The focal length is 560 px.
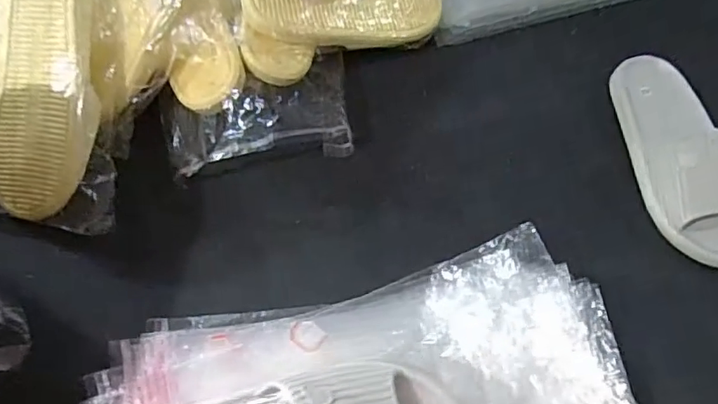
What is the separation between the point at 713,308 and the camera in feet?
1.863

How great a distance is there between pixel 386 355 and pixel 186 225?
0.813 feet

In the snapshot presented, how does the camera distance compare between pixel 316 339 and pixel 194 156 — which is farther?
pixel 194 156

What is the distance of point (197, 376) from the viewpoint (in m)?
0.473

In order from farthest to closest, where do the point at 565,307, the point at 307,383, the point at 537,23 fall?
the point at 537,23 → the point at 565,307 → the point at 307,383

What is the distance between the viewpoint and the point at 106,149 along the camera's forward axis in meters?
0.588

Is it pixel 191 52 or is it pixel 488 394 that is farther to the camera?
pixel 191 52

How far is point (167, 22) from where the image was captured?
59.1cm

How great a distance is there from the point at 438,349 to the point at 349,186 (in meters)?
0.205

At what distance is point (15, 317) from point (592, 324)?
1.714ft

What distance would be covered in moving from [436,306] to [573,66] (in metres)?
0.394

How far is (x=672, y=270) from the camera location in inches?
22.93

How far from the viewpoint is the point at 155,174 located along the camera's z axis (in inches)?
23.62

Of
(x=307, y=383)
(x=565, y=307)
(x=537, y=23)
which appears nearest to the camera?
(x=307, y=383)

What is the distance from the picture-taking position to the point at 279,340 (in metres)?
0.485

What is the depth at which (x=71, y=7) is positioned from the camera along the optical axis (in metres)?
0.553

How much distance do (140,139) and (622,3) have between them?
2.036 ft

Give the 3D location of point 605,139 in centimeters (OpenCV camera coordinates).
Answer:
(29.0, -7.2, 66.2)

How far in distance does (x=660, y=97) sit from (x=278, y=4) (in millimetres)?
436

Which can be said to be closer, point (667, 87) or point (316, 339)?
point (316, 339)

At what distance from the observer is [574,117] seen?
0.684m

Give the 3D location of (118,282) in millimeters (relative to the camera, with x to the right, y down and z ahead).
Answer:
(-239, 81, 567)

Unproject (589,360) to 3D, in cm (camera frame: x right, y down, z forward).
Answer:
(19.6, 13.5, 46.8)
